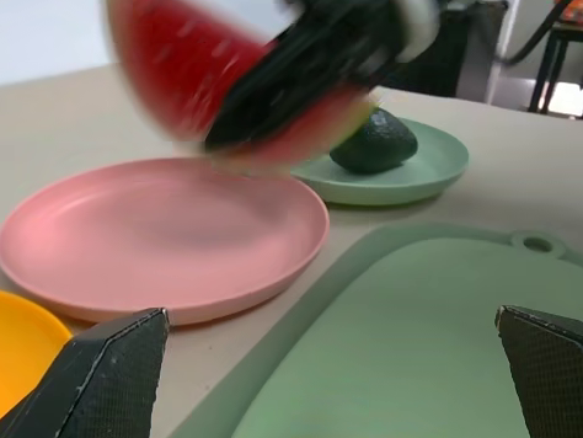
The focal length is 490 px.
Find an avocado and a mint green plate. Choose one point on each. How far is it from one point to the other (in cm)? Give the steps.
Avocado: at (381, 144), depth ≈ 39.5 cm
Mint green plate: at (439, 163), depth ≈ 43.4 cm
Gap across the image ≈ 6.0 cm
Depth gap = 43.4 - 39.5 = 3.9 cm
Total distance = √(gap across the image² + depth gap²) = √(6.0² + 3.9²) = 7.2 cm
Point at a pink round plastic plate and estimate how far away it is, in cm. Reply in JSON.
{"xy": [190, 239], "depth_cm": 31.7}
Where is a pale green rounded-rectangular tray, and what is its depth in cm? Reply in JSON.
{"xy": [386, 364], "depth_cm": 21.8}
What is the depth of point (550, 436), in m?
0.082
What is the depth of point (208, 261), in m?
0.296
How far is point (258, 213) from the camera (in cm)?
34.8
